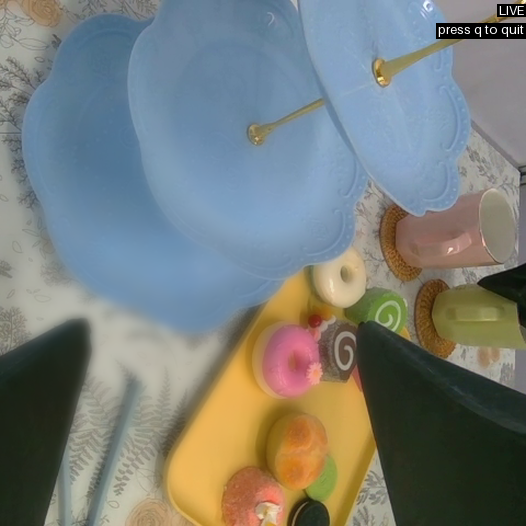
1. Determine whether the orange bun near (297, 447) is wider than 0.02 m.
Yes
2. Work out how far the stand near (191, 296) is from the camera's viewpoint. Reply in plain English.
In this image, the depth of the stand near (191, 296) is roughly 0.389 m.
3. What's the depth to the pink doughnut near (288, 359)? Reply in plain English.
Looking through the camera, the pink doughnut near (288, 359) is about 0.417 m away.
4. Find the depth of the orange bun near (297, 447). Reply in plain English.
The camera is separated from the orange bun near (297, 447) by 0.408 m.
